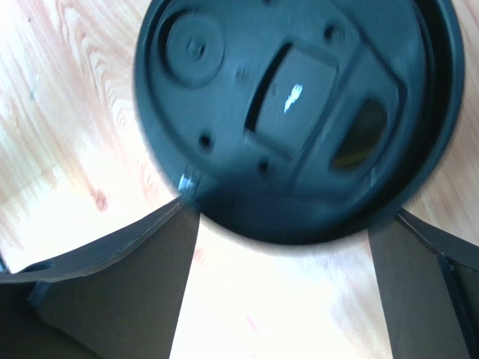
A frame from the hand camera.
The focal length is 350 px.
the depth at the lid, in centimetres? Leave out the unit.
7.9

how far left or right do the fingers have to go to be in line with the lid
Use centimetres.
right by 0.4

